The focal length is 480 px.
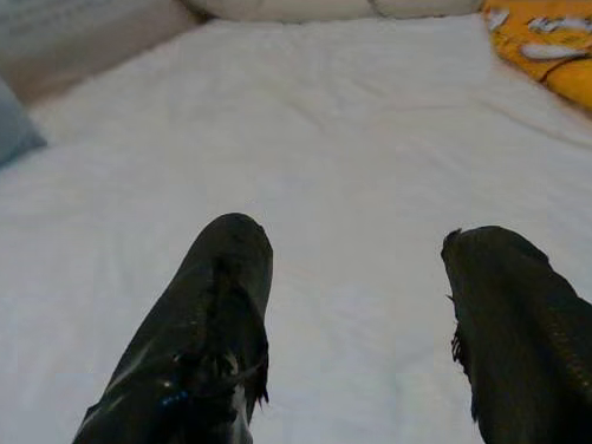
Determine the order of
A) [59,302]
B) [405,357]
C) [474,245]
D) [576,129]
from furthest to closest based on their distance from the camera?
[576,129] > [59,302] > [405,357] > [474,245]

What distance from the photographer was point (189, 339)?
6.3 cm

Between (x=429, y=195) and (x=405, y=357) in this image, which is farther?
(x=429, y=195)

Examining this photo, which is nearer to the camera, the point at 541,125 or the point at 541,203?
the point at 541,203

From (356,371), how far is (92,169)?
41.5 centimetres

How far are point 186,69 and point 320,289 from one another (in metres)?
0.639

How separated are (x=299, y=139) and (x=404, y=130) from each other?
13.4 cm

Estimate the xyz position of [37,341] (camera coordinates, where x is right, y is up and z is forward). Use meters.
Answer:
(-0.190, -0.088, 0.367)

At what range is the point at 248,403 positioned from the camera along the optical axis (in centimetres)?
7.3

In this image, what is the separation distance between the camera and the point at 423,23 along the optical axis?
1.007m

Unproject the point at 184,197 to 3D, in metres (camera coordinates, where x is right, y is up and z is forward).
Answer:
(-0.116, 0.026, 0.511)

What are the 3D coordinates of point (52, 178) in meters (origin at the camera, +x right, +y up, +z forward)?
(-0.281, 0.050, 0.567)

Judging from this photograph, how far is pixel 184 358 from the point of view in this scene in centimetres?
6.2

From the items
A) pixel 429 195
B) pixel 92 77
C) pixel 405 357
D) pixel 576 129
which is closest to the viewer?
pixel 405 357

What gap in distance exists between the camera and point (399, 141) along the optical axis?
57.8cm

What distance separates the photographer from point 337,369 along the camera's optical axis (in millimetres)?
323

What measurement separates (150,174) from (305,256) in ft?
0.786

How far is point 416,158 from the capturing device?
0.540 meters

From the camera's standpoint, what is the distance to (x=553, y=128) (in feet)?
1.869

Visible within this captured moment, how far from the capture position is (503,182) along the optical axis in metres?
0.483

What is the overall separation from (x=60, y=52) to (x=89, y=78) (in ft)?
0.198

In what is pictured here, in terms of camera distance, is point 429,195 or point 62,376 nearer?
point 62,376

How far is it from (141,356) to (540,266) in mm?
63
